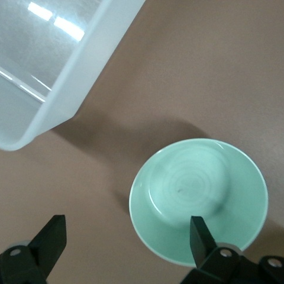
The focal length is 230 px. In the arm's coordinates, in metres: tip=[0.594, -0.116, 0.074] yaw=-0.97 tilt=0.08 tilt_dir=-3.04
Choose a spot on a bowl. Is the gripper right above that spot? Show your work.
Bowl: at (199, 189)
Spot straight below the gripper: (132, 203)
Offset right in the picture: about 0.068 m
Offset up in the picture: about -0.001 m
Picture right, in the arm's axes = (cos(yaw), sin(yaw)) = (cos(-0.97), sin(-0.97)) = (0.565, -0.825)
Picture up, in the arm's axes = (-sin(yaw), cos(yaw)) = (0.825, 0.565)
Move = offset right * picture right + offset up * picture up = 0.068 * (0.565, -0.825) + (-0.001) * (0.825, 0.565) = (0.038, -0.057) m
New position = tip + move = (0.594, -0.116) + (0.038, -0.057) = (0.632, -0.173) m
Distance to move = sqrt(0.038^2 + (-0.057)^2) = 0.069 m
Lined up (within 0.02 m)? 0.069 >= 0.02, so no
